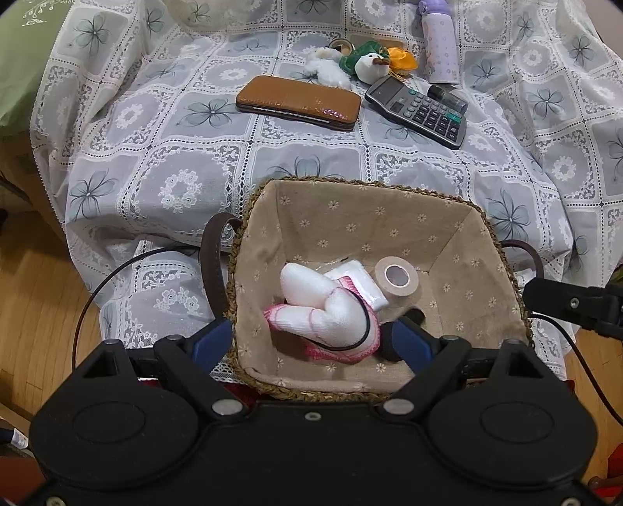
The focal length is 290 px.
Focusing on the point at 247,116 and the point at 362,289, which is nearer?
the point at 362,289

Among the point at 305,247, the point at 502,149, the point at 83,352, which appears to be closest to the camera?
the point at 305,247

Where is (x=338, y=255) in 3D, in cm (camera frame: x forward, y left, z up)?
(31.2, -2.6, 0.0)

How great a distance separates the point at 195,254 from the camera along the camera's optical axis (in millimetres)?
292

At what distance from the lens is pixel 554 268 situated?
0.32 meters

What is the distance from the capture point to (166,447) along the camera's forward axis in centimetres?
4.3

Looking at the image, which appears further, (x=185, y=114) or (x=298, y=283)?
(x=185, y=114)

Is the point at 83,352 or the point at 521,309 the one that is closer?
the point at 521,309

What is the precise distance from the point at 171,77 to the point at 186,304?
1.210 ft

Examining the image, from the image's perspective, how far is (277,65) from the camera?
0.42 m

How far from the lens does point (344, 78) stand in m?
0.38

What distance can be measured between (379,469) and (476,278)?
0.27 m

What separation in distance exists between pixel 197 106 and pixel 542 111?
540mm

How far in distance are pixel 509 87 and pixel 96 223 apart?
695mm

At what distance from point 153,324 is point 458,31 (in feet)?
2.27

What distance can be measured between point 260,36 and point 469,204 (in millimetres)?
517

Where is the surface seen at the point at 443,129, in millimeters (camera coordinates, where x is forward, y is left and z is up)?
(342, -175, 172)

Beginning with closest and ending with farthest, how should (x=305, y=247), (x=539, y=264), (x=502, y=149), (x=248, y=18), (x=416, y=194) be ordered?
(x=539, y=264)
(x=416, y=194)
(x=305, y=247)
(x=502, y=149)
(x=248, y=18)

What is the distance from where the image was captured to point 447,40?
15.52 inches

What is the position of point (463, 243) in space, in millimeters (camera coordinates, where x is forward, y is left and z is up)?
(285, -161, 13)

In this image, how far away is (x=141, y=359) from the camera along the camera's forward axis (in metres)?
0.08

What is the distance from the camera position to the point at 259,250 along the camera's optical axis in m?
0.23

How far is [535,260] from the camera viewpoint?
205 mm
